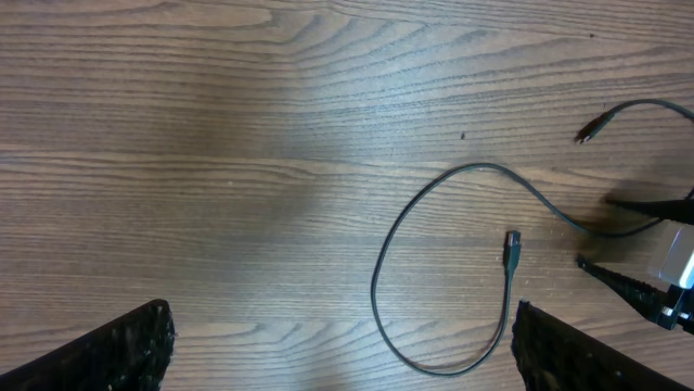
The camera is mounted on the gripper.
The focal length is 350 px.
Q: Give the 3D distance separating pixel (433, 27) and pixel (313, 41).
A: Estimated: 10.4 cm.
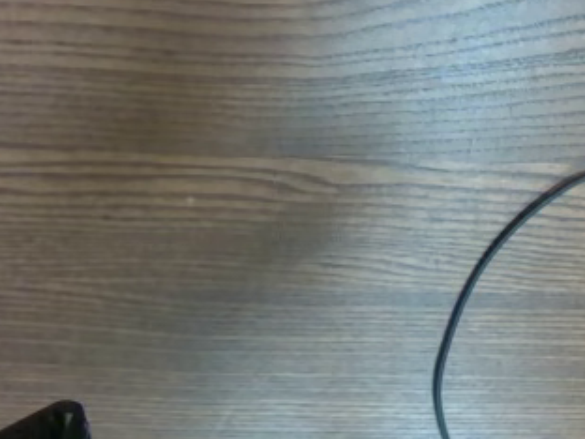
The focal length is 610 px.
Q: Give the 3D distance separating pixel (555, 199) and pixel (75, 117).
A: Estimated: 25.3 cm.
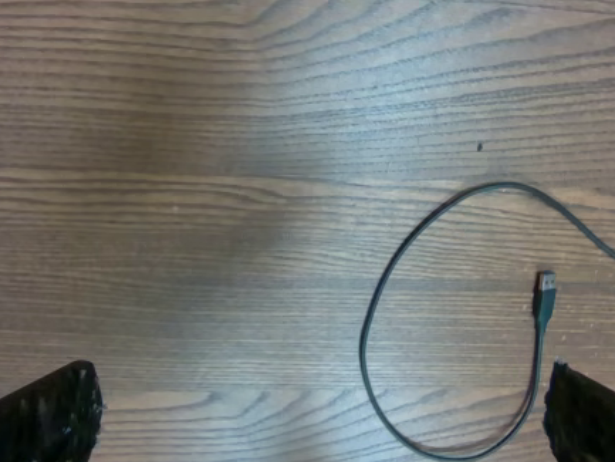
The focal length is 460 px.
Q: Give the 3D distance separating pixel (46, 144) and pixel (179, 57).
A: Estimated: 10.4 cm.
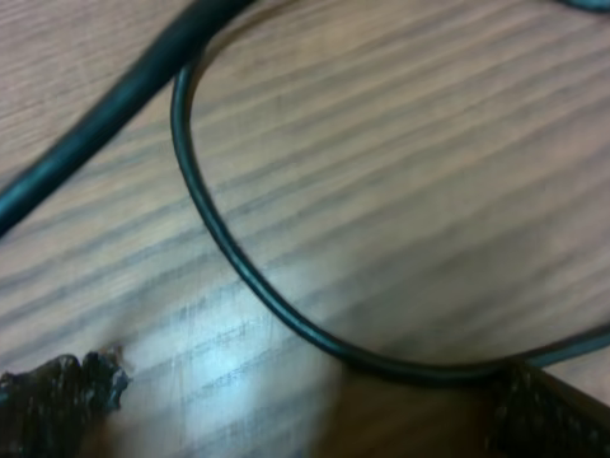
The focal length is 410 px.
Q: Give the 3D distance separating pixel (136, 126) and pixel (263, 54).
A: Estimated: 4.4 cm.
